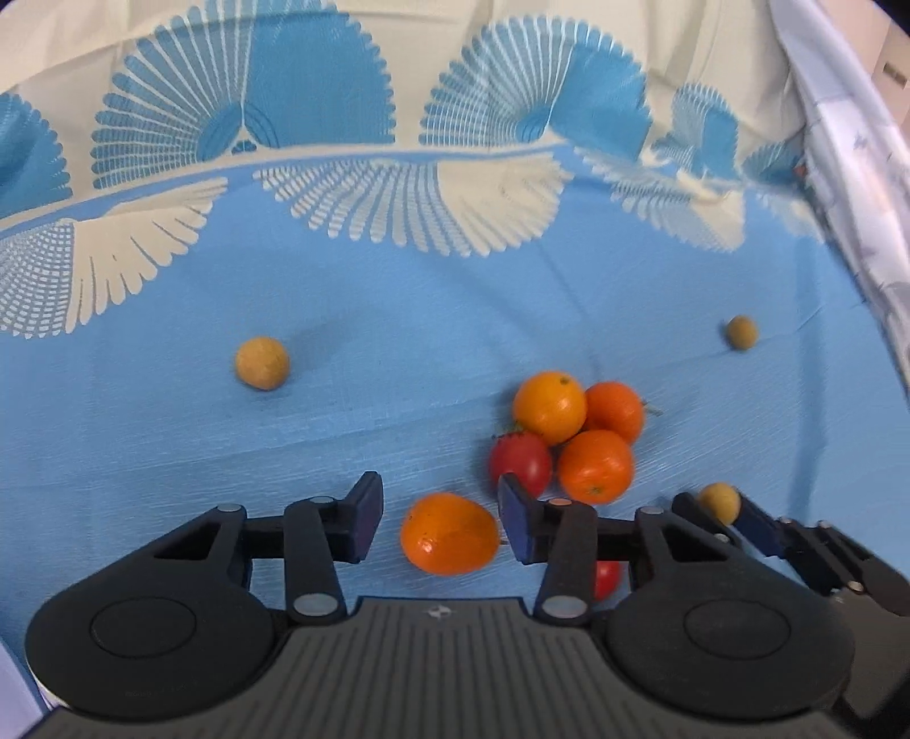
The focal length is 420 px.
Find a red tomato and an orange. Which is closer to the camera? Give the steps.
Red tomato: at (519, 452), depth ≈ 18.6 cm
Orange: at (450, 535), depth ≈ 14.2 cm
Depths: 14.2 < 18.6
Closer: orange
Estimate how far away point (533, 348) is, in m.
0.239
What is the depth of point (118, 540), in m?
0.145
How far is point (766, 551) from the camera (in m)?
0.153
